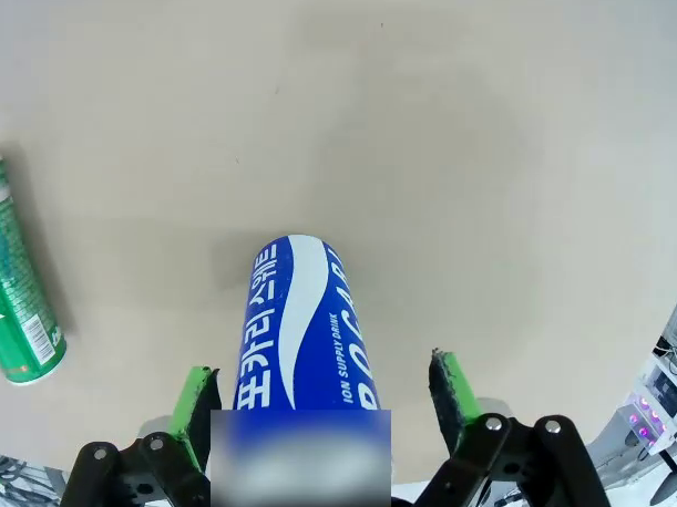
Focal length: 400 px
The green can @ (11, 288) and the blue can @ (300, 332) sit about 0.167 m from each other.
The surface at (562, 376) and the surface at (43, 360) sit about 0.396 m from each other.
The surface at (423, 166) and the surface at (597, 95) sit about 0.128 m from each other.
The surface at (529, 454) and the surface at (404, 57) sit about 0.179 m from each other.
